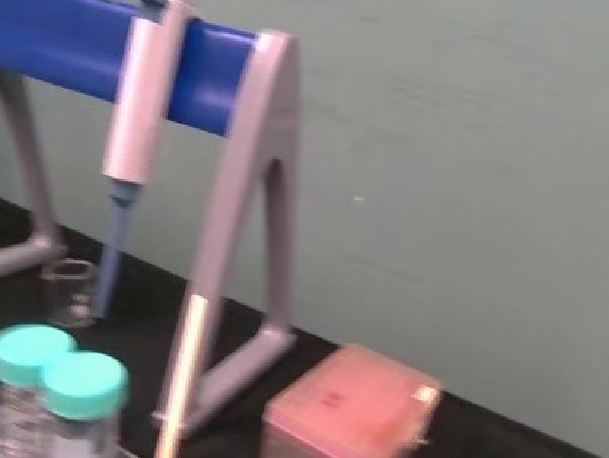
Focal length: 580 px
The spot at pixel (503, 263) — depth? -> about 73.7 centimeters
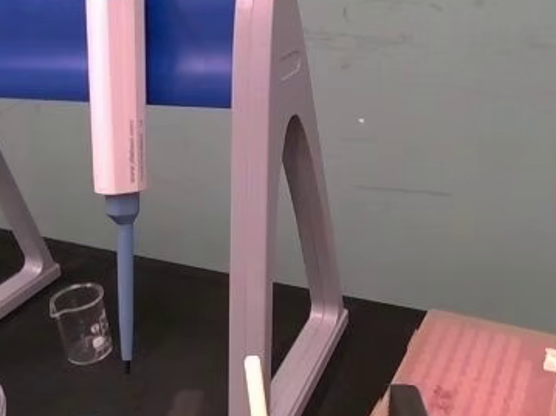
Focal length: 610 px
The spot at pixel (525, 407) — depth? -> about 32.2 centimeters
